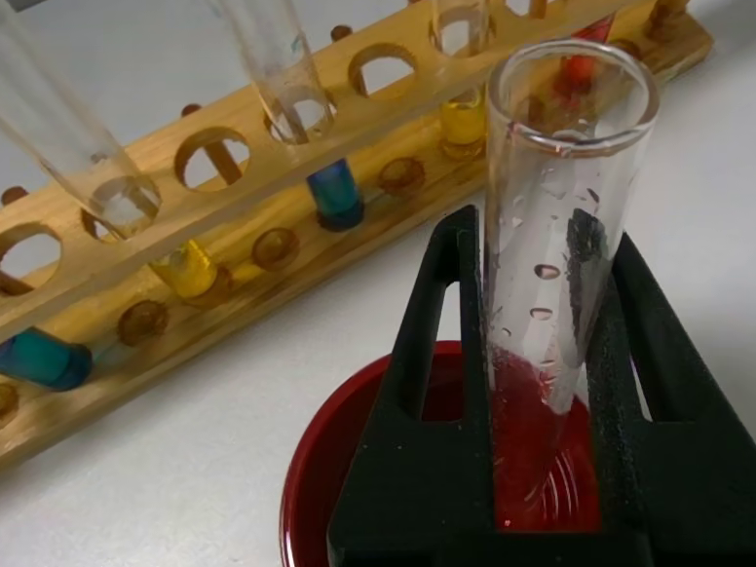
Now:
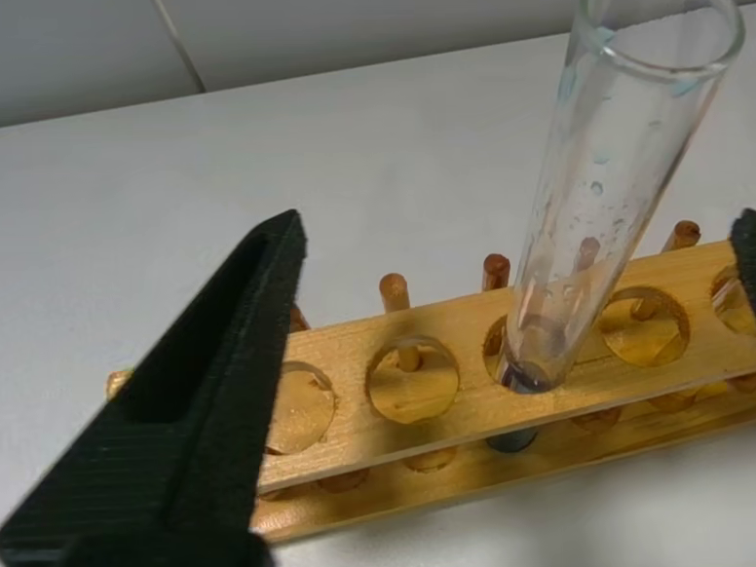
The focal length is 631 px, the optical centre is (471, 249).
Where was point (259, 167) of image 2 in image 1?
out of view
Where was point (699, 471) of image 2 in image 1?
[259, 346]
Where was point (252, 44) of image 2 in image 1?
out of view
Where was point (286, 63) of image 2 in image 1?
out of view
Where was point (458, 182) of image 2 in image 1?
[14, 154]
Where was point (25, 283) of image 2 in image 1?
out of view
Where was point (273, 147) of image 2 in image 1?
out of view
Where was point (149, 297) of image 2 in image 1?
out of view
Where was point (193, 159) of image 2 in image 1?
out of view
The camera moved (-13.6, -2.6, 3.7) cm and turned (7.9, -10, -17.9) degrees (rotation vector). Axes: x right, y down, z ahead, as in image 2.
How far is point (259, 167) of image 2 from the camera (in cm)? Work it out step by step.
Match in image 1: out of view, so can't triangulate
Depth by eye: about 29.8 cm
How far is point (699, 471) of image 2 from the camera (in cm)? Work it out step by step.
Match in image 1: (259, 346)
Lens distortion: small
Without the rotation = (259, 346) rotated by (-7.9, 10, 17.9) degrees = (339, 377)
Shift in x = 339 - 699 = -360 px
Pixels from centre = 339 - 471 = -132 px
Depth = (focal length * move right - pixels from centre * move ahead) / shift = (631 * (-13.6) - (-132) * 3.7) / (-360) = (-8581.6 - (-488.4)) / (-360) = -8093.2 / (-360) = 22.5 cm
